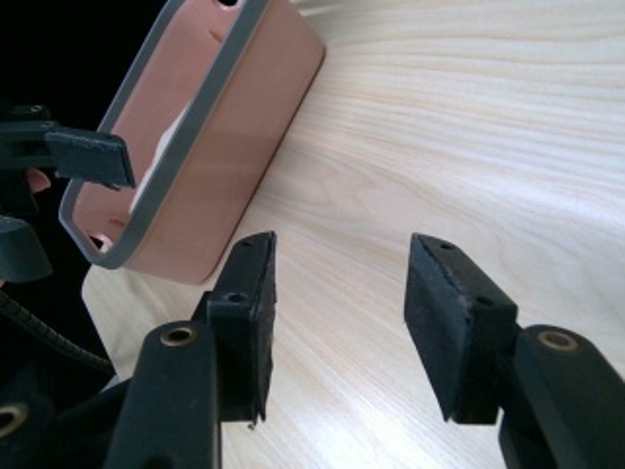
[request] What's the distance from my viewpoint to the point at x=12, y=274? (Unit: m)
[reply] 0.142 m
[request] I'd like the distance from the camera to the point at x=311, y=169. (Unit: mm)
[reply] 327 mm
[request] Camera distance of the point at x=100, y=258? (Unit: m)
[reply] 0.300 m
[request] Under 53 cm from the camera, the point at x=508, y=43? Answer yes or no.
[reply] yes
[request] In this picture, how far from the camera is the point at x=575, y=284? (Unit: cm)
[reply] 18.3 cm
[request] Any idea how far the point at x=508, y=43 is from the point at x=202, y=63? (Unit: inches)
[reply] 13.1 in
